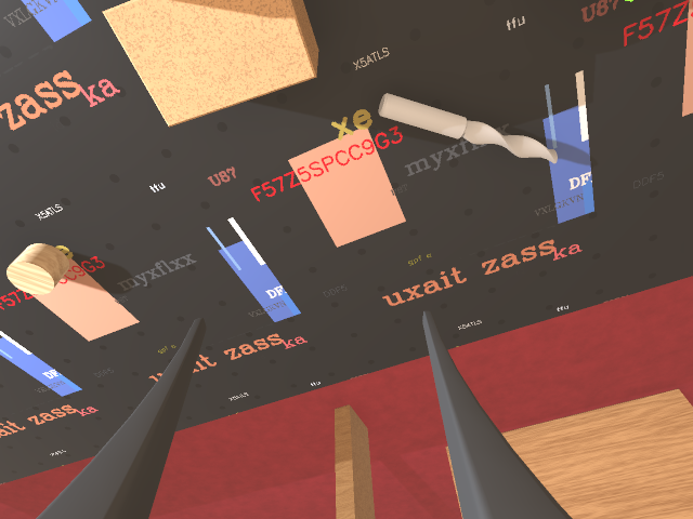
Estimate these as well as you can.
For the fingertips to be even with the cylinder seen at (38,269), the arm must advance 13.3cm.
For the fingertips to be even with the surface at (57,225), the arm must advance 15.4cm.
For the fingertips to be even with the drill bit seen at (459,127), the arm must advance 14.7cm.
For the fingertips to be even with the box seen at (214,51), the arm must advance 9.9cm.
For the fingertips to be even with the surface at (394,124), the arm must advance 15.8cm.
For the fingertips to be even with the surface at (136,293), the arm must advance 15.6cm.
